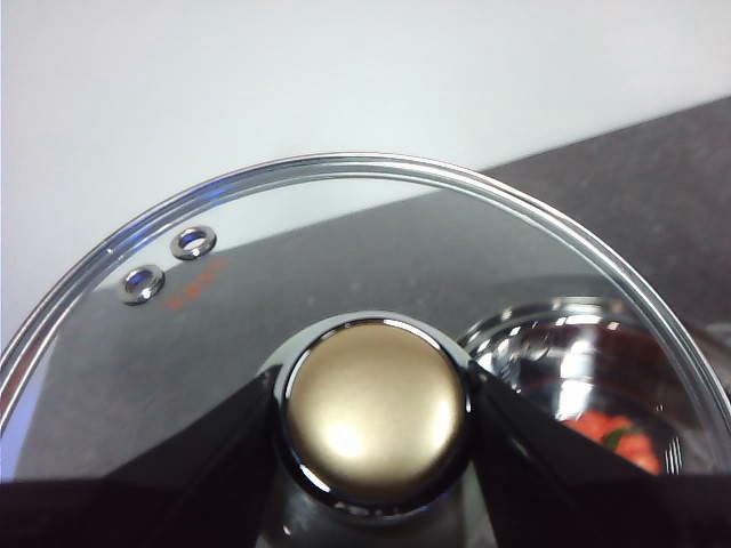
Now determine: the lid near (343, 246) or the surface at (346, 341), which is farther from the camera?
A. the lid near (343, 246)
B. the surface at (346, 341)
A
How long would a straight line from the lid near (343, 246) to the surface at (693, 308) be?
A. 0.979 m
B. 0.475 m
B
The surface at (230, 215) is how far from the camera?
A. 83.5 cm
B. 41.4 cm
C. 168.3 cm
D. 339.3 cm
A
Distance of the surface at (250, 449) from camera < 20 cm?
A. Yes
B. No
A
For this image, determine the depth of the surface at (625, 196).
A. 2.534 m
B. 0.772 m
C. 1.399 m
B
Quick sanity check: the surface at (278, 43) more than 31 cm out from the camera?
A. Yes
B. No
A
